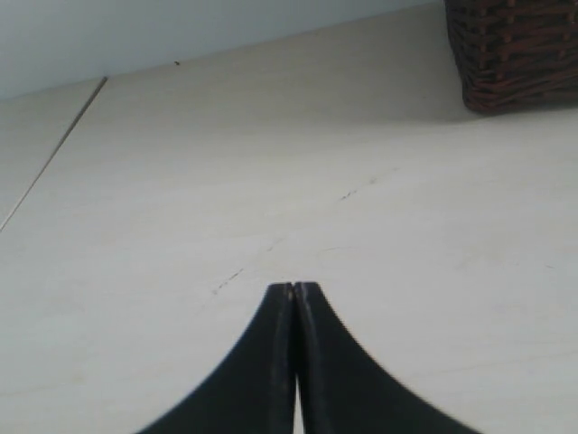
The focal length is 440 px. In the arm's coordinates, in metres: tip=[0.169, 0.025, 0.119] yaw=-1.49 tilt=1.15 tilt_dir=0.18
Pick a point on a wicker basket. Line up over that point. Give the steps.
Wicker basket: pixel (515, 47)
Spot straight below the gripper: below the image
Gap right in the image ≈ 0.158 m
Gap up in the image ≈ 0.266 m
Image right, in the arm's axes = (cos(yaw), sin(yaw)) = (cos(-1.49), sin(-1.49)) = (0.081, -0.997)
Image up, in the arm's axes = (-sin(yaw), cos(yaw)) = (0.997, 0.081)
Move = gap right × image right + gap up × image up = 0.158 × (0.081, -0.997) + 0.266 × (0.997, 0.081) = (0.278, -0.136) m
Goal = tip + move = (0.169, 0.025) + (0.278, -0.136) = (0.447, -0.111) m
Distance to move = √(0.278² + (-0.136)²) = 0.309 m
Lined up before the move (within 0.02 m)? 0.309 ≥ 0.02, so no
